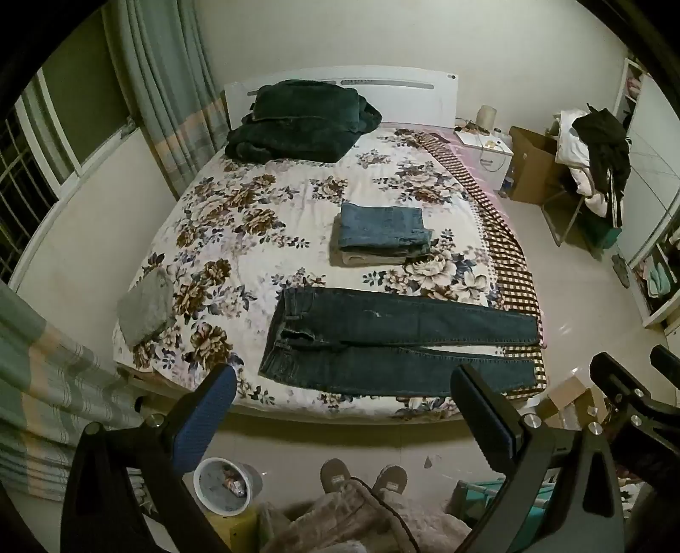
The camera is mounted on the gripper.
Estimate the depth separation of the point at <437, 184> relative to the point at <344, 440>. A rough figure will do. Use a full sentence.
The range offset of the point at <437, 184> beyond the point at <344, 440> is 17 centimetres.
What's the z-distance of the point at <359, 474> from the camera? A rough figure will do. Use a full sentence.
By my estimate, the point at <359, 474> is 86 centimetres from the camera.
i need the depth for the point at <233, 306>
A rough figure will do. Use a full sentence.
The point at <233, 306> is at a depth of 82 centimetres.
